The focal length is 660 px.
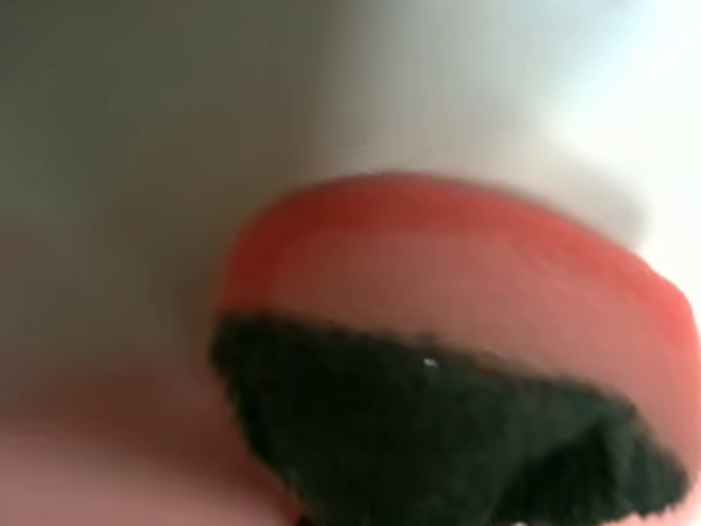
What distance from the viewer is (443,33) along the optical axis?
67 mm

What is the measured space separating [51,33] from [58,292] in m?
0.03

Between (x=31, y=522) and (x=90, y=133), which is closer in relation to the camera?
(x=90, y=133)

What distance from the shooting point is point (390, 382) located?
76 millimetres

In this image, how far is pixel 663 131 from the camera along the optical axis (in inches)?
2.89

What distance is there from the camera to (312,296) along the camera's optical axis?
0.07 m

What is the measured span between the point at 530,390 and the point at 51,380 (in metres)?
0.06

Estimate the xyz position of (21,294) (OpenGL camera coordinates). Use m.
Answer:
(-0.036, -0.003, -0.072)

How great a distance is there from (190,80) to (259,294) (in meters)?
0.02

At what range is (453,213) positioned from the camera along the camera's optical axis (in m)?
0.07

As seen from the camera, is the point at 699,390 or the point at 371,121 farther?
the point at 699,390

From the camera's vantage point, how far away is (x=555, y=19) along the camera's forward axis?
6.7 centimetres

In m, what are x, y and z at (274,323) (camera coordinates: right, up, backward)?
(-0.009, -0.007, -0.074)

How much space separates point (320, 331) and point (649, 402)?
0.04 m

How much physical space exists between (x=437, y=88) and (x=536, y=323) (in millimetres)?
29

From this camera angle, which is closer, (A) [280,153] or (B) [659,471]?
(A) [280,153]

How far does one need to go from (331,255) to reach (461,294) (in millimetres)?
15

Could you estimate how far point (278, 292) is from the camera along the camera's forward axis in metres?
0.07

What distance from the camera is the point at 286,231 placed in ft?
0.24

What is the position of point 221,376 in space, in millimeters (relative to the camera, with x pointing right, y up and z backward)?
(-15, -14, -79)

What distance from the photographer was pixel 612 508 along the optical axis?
8.8 cm
